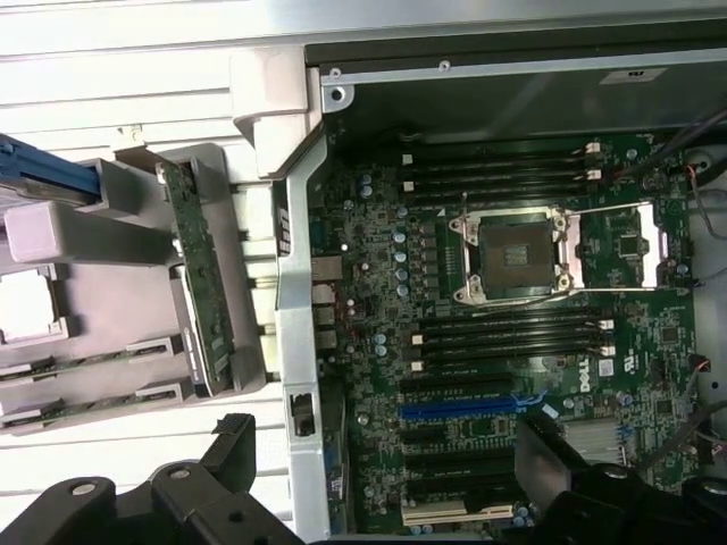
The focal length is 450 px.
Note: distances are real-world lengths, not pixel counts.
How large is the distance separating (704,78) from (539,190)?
123mm

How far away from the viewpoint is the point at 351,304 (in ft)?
1.13

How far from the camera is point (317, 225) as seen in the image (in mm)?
350

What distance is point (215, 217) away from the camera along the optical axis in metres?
0.36

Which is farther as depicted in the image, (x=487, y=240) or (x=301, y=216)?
(x=487, y=240)

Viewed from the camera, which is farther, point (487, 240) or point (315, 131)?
point (487, 240)

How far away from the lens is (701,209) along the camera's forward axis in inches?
13.37

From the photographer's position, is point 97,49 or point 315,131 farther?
point 97,49

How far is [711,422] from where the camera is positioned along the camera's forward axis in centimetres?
36.6

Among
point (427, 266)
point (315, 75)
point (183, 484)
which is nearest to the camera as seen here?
point (183, 484)

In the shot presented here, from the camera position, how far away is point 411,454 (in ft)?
1.17

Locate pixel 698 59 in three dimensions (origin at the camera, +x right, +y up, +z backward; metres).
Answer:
(0.168, 0.109, -0.222)

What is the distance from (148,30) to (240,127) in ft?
0.77

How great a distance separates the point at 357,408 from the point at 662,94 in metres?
0.30

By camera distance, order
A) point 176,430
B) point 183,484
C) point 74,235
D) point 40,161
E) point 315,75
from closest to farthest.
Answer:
point 183,484 < point 315,75 < point 74,235 < point 40,161 < point 176,430

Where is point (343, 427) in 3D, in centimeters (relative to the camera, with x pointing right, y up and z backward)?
(-1.2, -9.8, -29.4)

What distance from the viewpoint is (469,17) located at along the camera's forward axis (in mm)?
366

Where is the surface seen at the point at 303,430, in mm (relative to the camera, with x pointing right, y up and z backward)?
(-27, -70, -206)

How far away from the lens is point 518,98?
266mm

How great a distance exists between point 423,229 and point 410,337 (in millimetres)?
85

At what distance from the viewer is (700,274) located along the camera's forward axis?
358 millimetres

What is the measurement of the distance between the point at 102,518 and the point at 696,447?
43.2cm

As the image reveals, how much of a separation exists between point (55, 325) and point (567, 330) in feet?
1.33
